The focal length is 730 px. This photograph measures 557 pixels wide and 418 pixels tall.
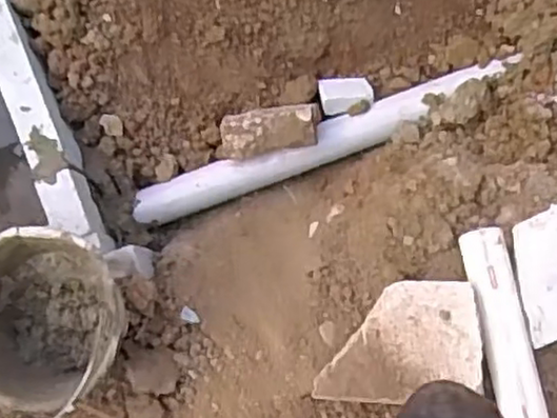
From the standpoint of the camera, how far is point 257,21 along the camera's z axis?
142.4cm

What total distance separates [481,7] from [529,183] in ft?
1.297

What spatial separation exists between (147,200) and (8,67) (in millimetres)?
355

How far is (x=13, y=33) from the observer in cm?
142.6

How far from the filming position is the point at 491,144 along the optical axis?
1400 millimetres

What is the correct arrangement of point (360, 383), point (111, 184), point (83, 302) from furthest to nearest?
point (111, 184) → point (83, 302) → point (360, 383)

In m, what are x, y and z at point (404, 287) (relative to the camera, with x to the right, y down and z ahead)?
(0.202, 0.127, 1.151)

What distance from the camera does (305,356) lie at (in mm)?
1220

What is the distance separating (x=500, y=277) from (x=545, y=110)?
373 mm

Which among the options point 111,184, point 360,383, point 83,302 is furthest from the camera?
point 111,184

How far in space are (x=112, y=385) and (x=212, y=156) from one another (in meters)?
0.499

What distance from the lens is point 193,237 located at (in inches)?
60.31

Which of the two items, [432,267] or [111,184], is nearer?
[432,267]

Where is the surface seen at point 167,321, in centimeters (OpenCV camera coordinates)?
(-20.3, 21.1, 135.6)

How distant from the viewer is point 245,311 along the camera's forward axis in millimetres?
1312

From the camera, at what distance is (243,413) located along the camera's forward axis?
3.989 ft

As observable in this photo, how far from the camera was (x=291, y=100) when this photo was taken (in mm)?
1495

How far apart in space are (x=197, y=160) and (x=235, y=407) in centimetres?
53.1

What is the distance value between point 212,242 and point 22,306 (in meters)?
0.390

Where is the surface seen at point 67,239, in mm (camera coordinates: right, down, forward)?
(-344, 53, 1221)

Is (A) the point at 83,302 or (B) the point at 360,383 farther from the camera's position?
(A) the point at 83,302

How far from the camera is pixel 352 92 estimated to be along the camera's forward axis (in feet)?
4.893
